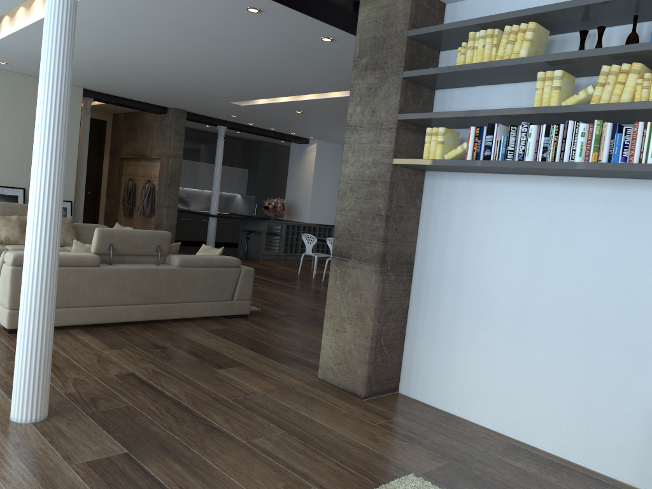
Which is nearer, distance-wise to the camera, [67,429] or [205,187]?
[67,429]

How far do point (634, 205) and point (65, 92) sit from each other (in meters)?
3.27

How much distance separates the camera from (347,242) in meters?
4.33

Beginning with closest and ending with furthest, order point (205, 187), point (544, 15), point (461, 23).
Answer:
point (544, 15), point (461, 23), point (205, 187)

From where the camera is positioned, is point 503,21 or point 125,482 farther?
point 503,21

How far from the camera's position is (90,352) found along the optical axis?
181 inches

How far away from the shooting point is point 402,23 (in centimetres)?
402

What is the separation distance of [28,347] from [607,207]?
11.2 ft

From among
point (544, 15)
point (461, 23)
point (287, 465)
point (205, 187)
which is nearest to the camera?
point (287, 465)

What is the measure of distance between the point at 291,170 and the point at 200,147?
2464 millimetres

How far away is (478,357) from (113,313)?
3448mm

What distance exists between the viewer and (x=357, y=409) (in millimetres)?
3957

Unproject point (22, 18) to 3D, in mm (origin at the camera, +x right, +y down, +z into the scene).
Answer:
(-3404, -2533, 6335)

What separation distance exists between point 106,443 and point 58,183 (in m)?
1.44

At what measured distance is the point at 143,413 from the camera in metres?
3.47

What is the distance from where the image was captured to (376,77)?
4.17m

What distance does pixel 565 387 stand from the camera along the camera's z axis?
138 inches

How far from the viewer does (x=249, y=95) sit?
8.94 meters

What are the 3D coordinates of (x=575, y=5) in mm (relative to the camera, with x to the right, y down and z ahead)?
(1387, -1331, 3143)

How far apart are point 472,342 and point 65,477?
2.65m

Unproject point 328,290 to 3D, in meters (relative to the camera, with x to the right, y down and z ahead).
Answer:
(0.02, 0.36, 4.46)

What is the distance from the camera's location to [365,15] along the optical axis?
14.0ft

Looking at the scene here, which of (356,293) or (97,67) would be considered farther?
(97,67)
